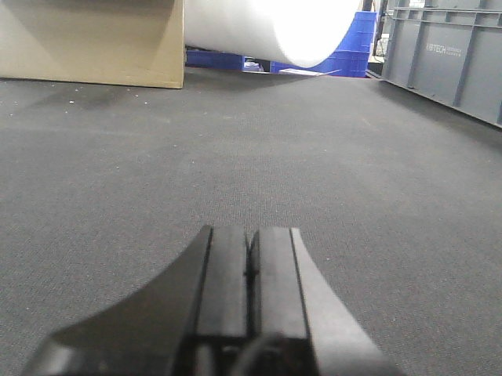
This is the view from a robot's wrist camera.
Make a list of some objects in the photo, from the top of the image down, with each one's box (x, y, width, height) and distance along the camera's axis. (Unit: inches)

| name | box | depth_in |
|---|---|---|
| white cylindrical roll | [184, 0, 176, 67] | 43.1 |
| cardboard box | [0, 0, 184, 88] | 36.7 |
| gray plastic crate | [383, 0, 119, 126] | 36.8 |
| blue plastic crate | [336, 12, 41, 40] | 58.5 |
| blue plastic crate | [185, 50, 60, 20] | 51.2 |
| blue plastic crate | [271, 51, 98, 27] | 59.7 |

